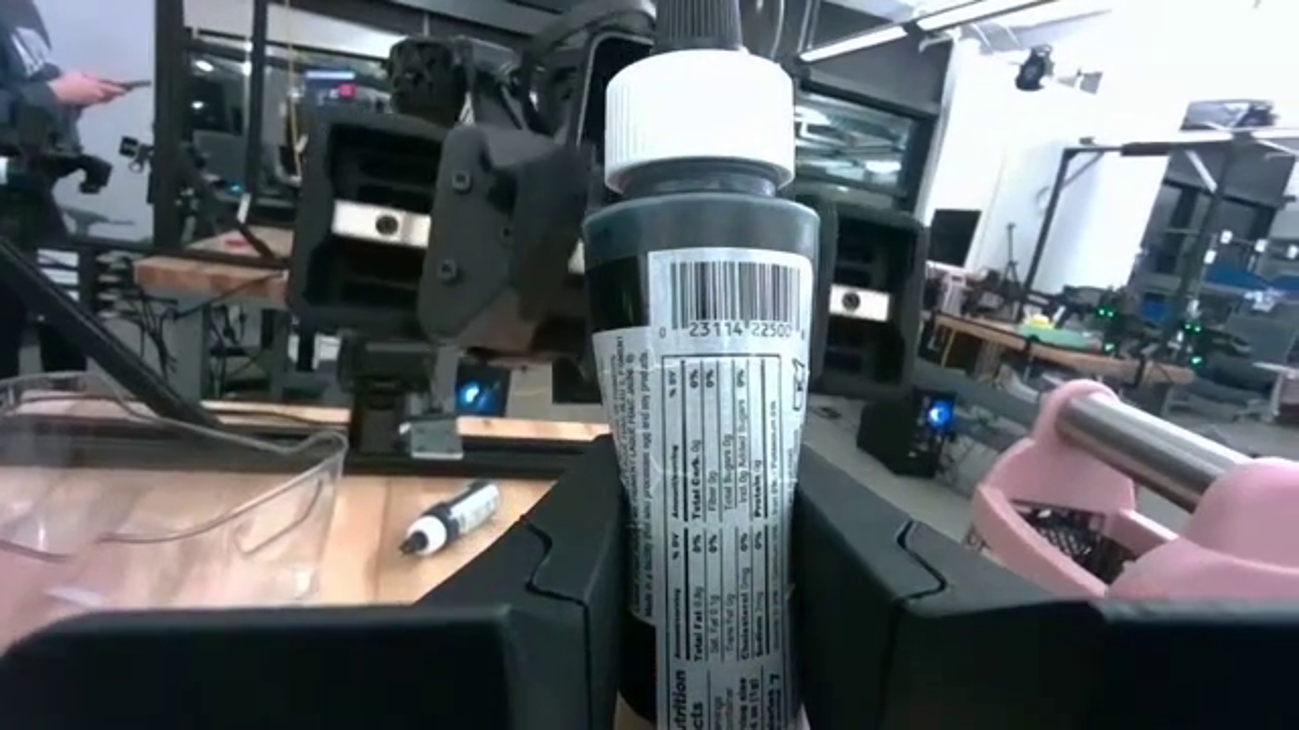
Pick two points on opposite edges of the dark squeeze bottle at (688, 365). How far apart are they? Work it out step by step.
True size ≈ 2.7 cm
Endpoints: (597, 365), (808, 365)
Size in the image = 808 - 597 = 211 px
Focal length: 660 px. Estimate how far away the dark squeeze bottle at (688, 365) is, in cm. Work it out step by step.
Distance from the camera = focal length · true size / size in the image = 660 · 2.7 / 211 = 8.4 cm
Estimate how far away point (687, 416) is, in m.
0.080
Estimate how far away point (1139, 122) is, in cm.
463.1
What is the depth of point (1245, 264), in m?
4.268
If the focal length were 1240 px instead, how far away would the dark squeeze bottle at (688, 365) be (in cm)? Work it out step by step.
Distance from the camera = focal length · true size / size in the image = 1240 · 2.7 / 211 = 15.9 cm
